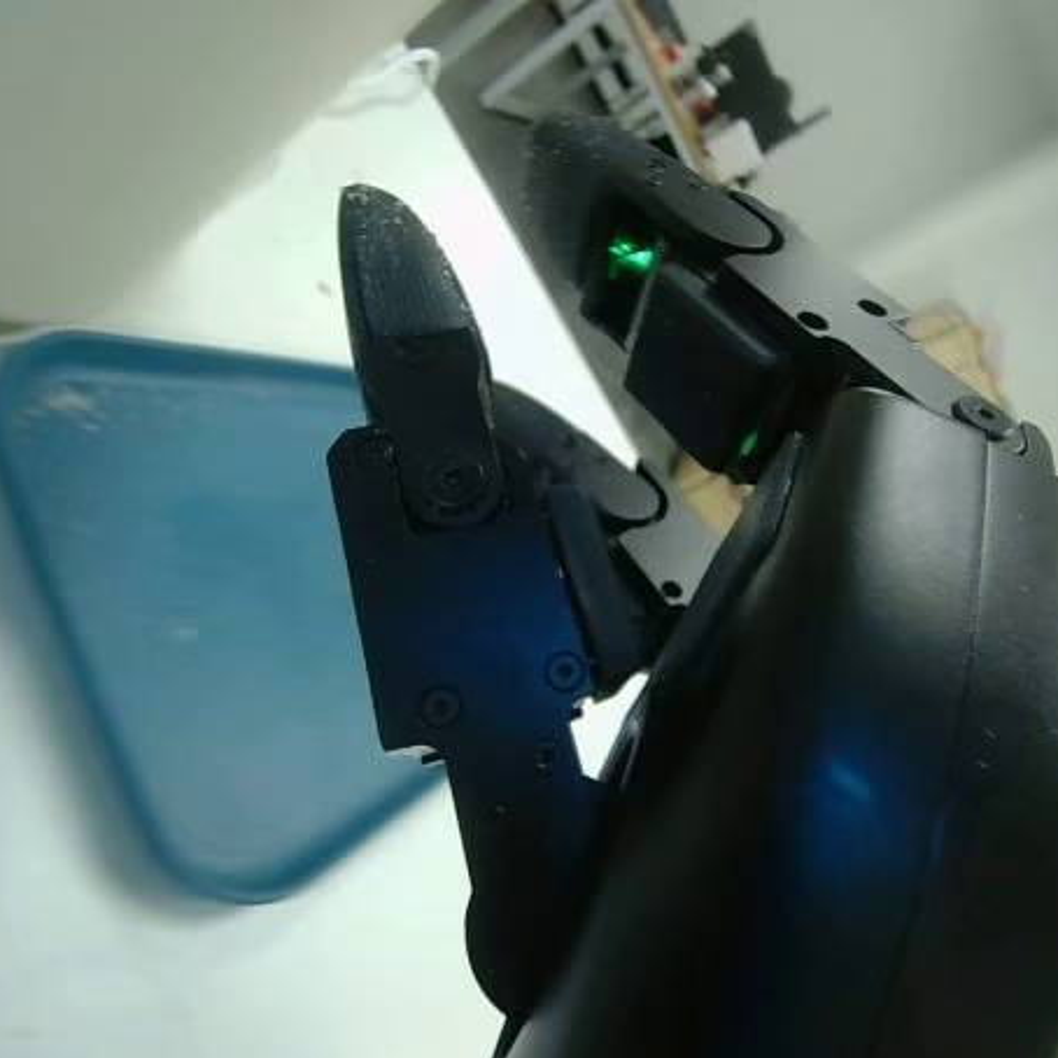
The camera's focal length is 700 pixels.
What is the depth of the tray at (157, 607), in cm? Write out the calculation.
True span ≈ 17.2 cm
Edge pixels: (156, 343), (275, 899)
Span in pixels = √((275 - 156)² + (899 - 343)²) = 569 px
Depth = focal length × true span / span in pixels = 700 × 17.2 / 569 = 21.2 cm
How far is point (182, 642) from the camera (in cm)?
20.0
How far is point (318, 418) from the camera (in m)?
0.278
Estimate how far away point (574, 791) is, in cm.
7.4
